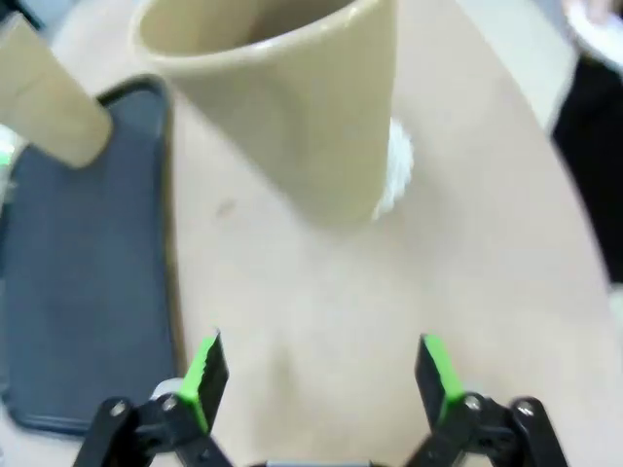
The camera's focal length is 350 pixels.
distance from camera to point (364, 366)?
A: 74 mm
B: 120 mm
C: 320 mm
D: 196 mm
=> D
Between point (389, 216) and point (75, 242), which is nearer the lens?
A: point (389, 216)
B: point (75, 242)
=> A
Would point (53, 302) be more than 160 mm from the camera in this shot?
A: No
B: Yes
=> B
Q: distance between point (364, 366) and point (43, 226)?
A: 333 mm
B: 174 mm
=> A
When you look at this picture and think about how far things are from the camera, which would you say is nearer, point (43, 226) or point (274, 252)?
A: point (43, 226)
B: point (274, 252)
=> B
